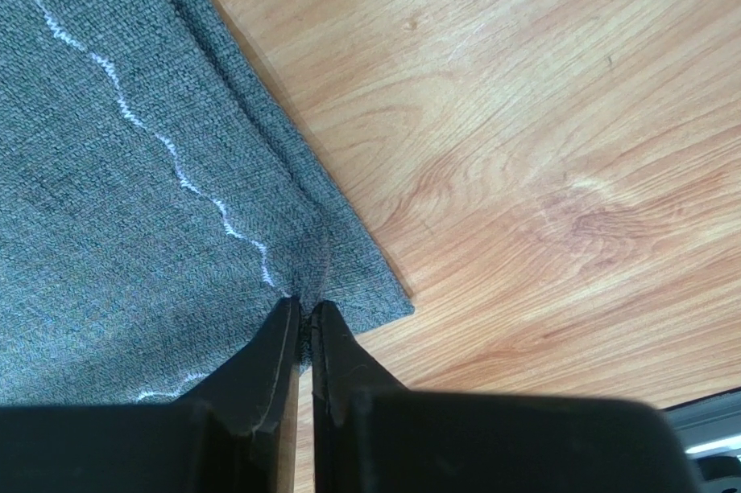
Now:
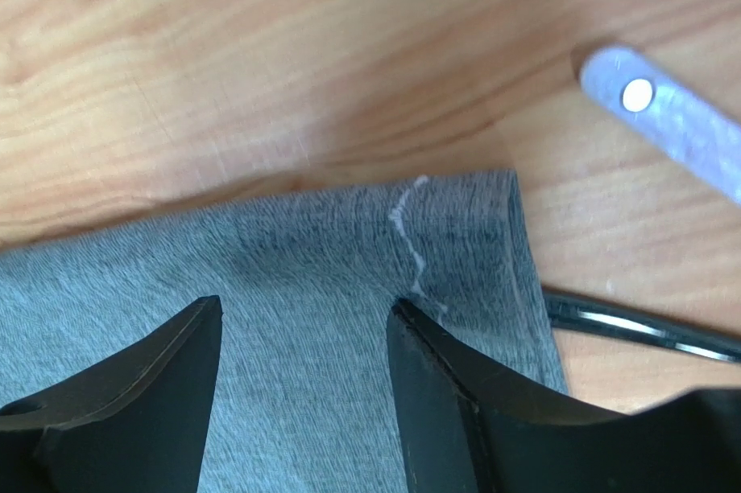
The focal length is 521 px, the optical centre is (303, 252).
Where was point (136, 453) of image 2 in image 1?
on the gripper
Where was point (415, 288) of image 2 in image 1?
moved
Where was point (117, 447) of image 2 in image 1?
on the gripper
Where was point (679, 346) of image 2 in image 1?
out of view
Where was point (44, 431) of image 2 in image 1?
on the gripper
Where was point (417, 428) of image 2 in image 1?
on the gripper
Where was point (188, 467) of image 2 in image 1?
on the gripper
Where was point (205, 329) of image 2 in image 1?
on the gripper
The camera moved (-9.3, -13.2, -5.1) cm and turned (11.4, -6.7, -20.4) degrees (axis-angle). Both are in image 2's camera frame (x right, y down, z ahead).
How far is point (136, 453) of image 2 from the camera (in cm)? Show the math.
Match in image 1: it moves with the camera, so can't triangulate
Depth ≈ 7.9 cm
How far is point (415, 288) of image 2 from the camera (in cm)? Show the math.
Match in image 1: it moved, so can't triangulate
Depth ≈ 14.5 cm
